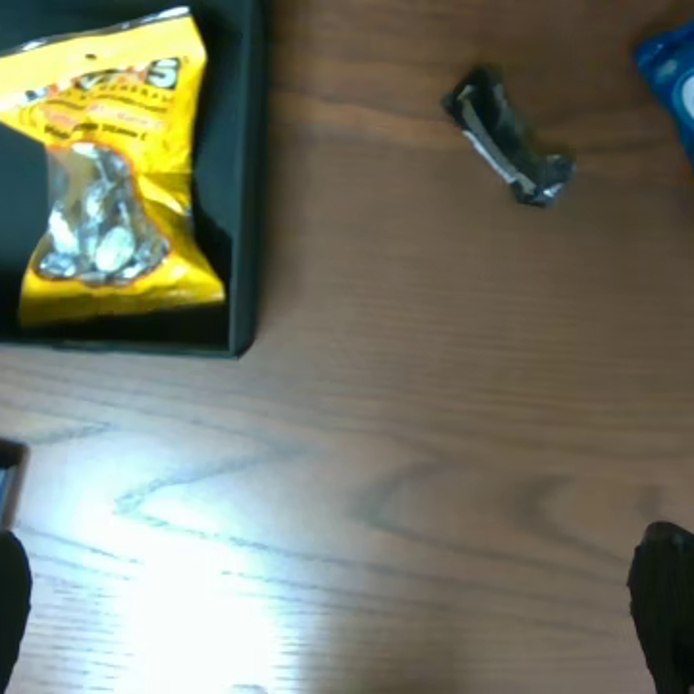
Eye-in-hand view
You're trying to reach the yellow snack bag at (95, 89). Move left or right?
Answer:
Pretty sure it's left.
Gripper vs the yellow snack bag in the camera picture: move up or move down to point straight at it?
Answer:
It has to go up to point at the yellow snack bag.
Would the yellow snack bag remain out ahead of the end effector after it moves 600 mm forward? (yes/no)
Answer:
no
